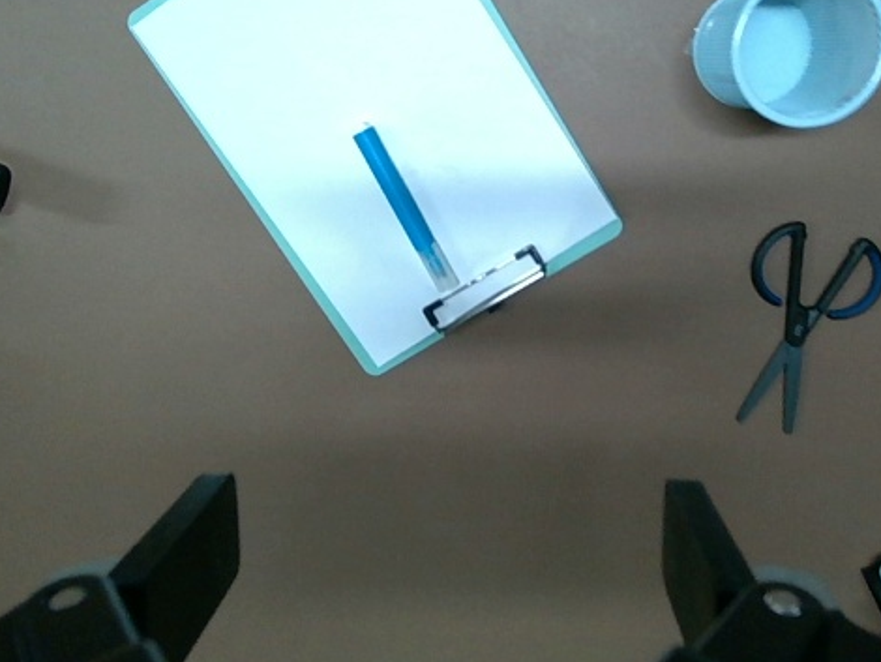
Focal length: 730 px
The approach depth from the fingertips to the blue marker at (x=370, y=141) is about 34.9 centimetres.
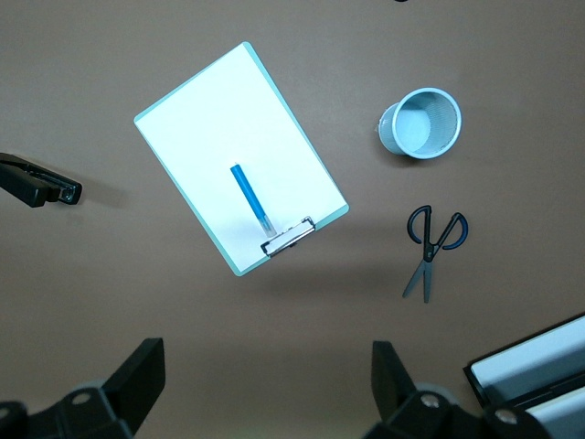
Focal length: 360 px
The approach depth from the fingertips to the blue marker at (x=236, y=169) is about 40.8 centimetres.
